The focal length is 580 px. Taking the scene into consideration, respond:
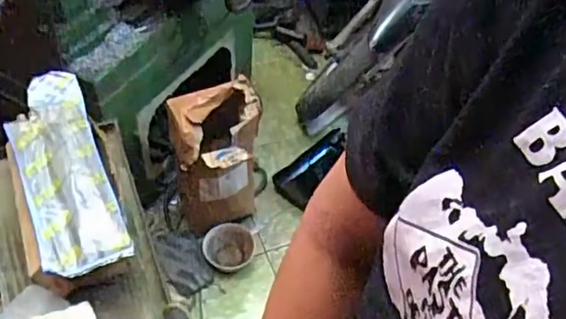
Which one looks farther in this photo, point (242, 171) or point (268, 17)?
point (268, 17)

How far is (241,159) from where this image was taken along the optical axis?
139.0cm

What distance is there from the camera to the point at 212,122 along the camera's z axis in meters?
1.394

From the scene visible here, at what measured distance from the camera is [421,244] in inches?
11.21

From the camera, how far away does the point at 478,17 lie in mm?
1563

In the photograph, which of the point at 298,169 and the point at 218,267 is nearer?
the point at 218,267

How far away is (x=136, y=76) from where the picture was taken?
1.434 metres

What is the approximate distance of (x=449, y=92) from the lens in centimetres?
171.9

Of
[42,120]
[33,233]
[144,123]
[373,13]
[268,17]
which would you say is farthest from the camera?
[268,17]

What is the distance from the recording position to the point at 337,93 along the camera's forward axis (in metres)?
1.727

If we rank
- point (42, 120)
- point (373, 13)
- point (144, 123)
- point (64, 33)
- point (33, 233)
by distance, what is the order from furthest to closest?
point (373, 13), point (144, 123), point (64, 33), point (42, 120), point (33, 233)

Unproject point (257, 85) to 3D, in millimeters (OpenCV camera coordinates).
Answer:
(-89, -260, 2036)

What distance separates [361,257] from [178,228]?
1.271m

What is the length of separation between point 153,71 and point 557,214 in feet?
4.379

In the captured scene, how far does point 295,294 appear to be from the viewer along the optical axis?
0.481m

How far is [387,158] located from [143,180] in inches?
27.97

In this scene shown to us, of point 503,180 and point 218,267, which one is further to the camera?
point 218,267

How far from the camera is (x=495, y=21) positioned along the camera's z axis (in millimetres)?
1575

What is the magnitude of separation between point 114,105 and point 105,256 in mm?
765

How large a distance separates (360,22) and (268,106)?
0.427 m

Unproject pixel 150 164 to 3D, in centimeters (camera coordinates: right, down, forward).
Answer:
(-37.1, 1.5, 162.6)

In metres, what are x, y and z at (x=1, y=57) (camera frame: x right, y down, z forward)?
(-0.743, -0.268, 1.531)

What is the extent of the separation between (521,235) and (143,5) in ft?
4.310
